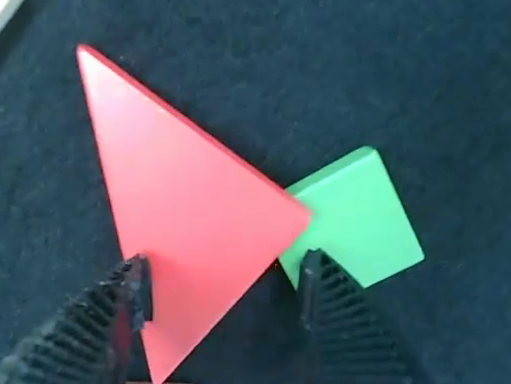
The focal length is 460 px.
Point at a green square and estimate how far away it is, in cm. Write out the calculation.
Location: (356, 220)
Endpoints: (279, 258), (399, 200)
Span in pixels = sqrt((399 - 279)**2 + (258 - 200)**2) = 133 px
Physical span ~ 3.5 cm
Distance from the camera = focal length * physical span / span in pixels = 460 * 3.5 / 133 = 12.1 cm
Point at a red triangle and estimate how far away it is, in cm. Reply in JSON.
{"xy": [183, 215], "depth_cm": 11.9}
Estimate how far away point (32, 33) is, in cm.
10.9
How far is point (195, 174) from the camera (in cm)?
11.5
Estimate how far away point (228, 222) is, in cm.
11.9
